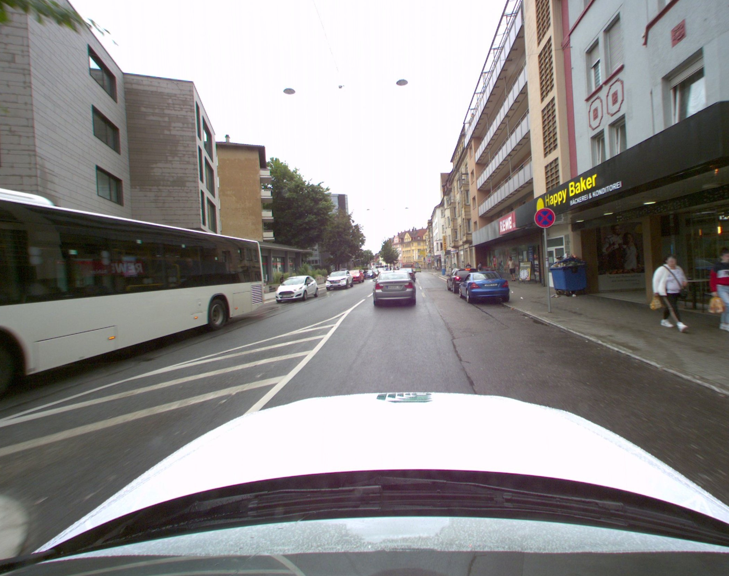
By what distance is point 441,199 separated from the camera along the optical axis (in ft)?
221

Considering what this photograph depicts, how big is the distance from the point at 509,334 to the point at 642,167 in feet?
13.7

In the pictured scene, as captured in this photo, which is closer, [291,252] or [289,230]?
[291,252]

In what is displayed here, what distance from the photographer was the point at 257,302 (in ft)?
44.2

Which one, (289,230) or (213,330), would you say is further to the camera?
(289,230)

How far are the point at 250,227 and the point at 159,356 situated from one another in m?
38.9

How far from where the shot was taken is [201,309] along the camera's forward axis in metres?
9.97

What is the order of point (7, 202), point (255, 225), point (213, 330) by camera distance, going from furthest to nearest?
point (255, 225), point (213, 330), point (7, 202)

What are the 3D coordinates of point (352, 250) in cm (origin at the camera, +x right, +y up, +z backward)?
(-178, 662, -5896)

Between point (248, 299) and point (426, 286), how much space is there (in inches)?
569

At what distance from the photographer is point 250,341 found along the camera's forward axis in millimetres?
8269

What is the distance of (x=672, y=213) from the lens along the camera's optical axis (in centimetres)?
892

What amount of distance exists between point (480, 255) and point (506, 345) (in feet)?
102

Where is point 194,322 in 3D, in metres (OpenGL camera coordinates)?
(-4.51, -0.88, -9.69)

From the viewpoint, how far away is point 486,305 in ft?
41.7

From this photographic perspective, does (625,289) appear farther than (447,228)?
No

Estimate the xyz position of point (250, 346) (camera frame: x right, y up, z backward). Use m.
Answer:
(-2.39, -1.21, -7.59)

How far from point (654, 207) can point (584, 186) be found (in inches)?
95.0

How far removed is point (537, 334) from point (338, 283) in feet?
75.1

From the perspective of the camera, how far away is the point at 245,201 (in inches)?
1748

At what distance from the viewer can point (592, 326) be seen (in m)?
7.28

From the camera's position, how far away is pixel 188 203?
26.9 m

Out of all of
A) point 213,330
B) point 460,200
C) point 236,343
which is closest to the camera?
point 236,343
